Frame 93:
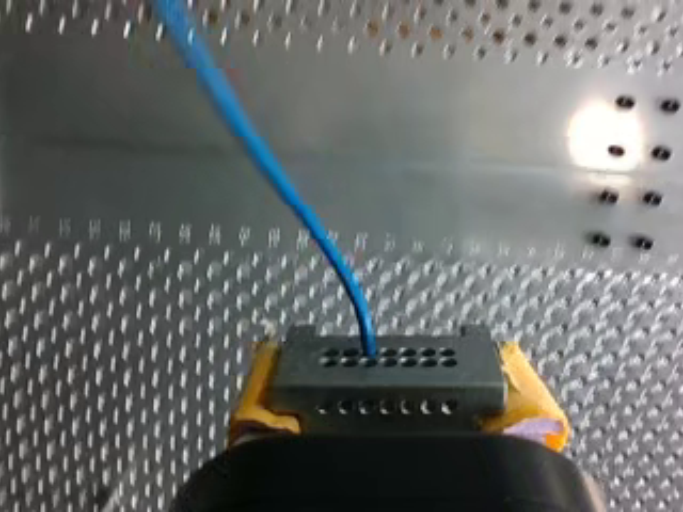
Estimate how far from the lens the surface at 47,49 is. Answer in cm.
41.8 centimeters
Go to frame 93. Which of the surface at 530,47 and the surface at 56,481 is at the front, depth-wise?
the surface at 530,47
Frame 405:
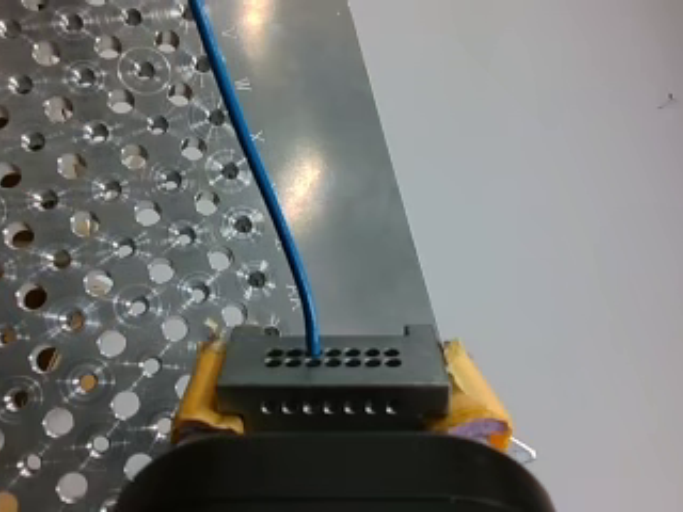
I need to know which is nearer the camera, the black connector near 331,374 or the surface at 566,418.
the black connector near 331,374
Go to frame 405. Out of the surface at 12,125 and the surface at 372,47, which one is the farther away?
the surface at 372,47
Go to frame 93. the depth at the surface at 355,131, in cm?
42.4 centimeters
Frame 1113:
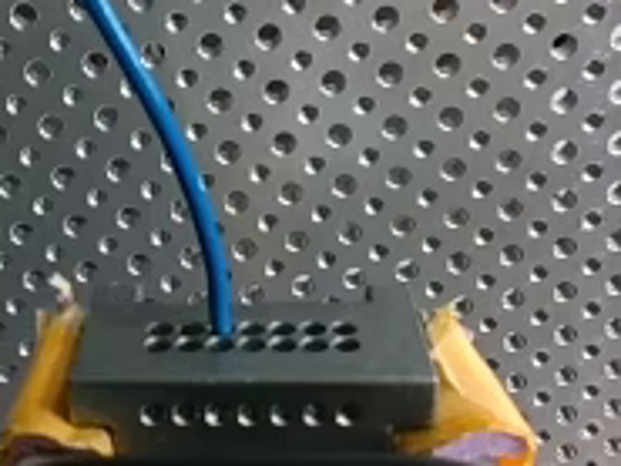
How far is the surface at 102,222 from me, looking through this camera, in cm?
36.8 centimeters
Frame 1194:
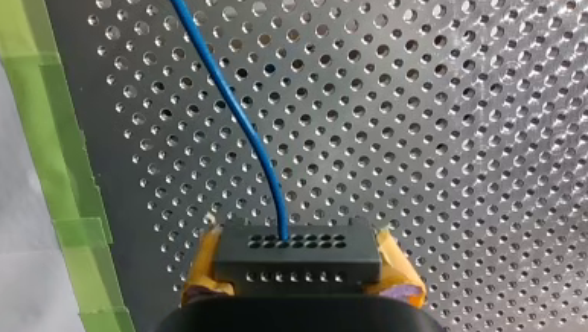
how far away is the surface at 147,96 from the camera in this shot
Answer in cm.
33.0 centimeters
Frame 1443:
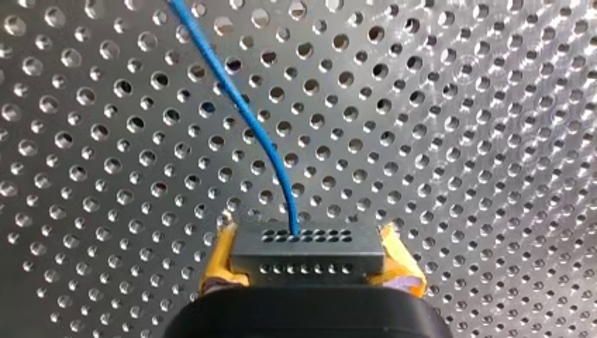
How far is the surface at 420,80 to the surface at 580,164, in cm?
13.0 centimeters
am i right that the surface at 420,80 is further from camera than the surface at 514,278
no
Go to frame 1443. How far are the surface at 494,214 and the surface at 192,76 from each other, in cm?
21.5 centimeters
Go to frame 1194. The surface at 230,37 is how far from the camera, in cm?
31.7 centimeters
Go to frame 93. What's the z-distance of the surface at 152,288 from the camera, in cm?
45.6 centimeters
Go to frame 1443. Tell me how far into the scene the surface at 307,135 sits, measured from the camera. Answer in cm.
25.1 centimeters
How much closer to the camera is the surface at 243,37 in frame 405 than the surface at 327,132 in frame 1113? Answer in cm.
12.3 centimeters
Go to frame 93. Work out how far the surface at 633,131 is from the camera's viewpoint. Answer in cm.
41.9 centimeters
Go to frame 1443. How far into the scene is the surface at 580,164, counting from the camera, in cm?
28.1 centimeters
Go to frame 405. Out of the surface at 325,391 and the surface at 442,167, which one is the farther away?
the surface at 442,167
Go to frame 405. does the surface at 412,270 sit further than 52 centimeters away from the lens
no
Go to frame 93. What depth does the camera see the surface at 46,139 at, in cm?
43.2 centimeters
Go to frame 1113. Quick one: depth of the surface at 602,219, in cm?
39.1 centimeters
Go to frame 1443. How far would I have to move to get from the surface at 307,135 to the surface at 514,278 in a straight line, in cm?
19.0 centimeters
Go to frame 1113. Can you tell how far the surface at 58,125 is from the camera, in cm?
35.3 centimeters
